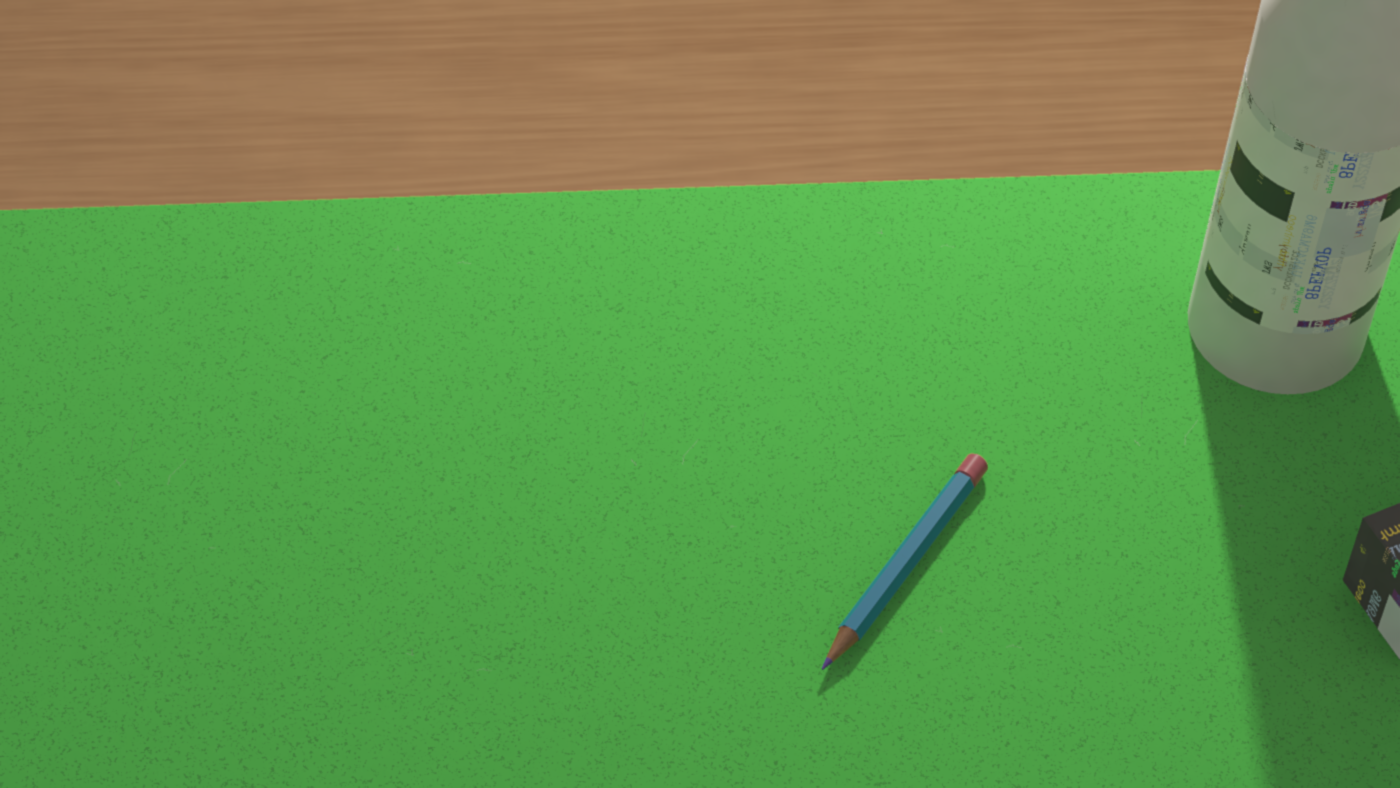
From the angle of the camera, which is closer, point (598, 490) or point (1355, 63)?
point (1355, 63)

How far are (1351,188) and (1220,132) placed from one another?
1061 millimetres

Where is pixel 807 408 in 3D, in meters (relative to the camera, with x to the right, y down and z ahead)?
(0.045, 0.006, 1.433)

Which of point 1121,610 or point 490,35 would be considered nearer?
point 1121,610

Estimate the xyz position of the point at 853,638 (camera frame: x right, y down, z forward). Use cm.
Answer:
(6.0, 9.6, 135.3)

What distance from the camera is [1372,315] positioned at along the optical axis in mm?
1439

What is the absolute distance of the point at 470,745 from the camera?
1.324m

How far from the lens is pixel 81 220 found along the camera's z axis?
1480 millimetres

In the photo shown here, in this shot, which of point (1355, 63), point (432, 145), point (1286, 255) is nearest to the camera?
point (1355, 63)

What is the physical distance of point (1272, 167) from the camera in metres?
1.354

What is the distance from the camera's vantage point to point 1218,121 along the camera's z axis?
2.405 metres

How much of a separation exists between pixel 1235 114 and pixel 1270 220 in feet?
0.146

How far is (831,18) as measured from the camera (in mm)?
2451

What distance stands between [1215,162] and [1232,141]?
101.3 centimetres

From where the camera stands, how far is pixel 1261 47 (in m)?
1.328

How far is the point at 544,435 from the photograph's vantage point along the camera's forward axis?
4.655ft

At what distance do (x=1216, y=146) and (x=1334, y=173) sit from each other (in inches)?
41.67
